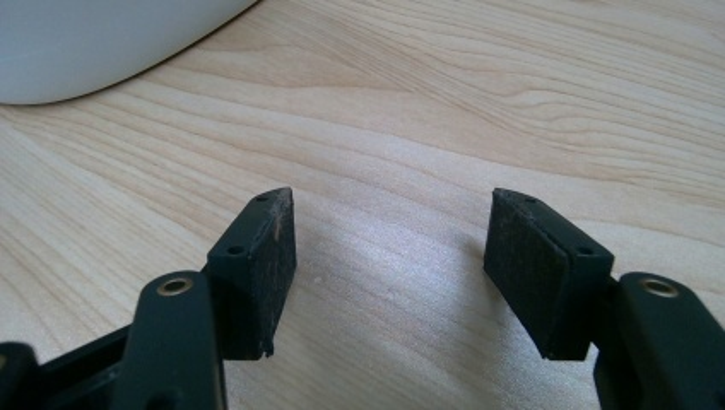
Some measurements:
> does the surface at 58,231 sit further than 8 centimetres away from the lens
Yes.
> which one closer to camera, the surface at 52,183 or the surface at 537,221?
The surface at 537,221.
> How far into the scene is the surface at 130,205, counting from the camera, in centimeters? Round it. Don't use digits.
Twelve centimetres.
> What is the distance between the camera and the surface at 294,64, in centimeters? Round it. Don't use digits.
Fifteen centimetres.
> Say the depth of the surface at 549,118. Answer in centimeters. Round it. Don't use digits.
Thirteen centimetres.
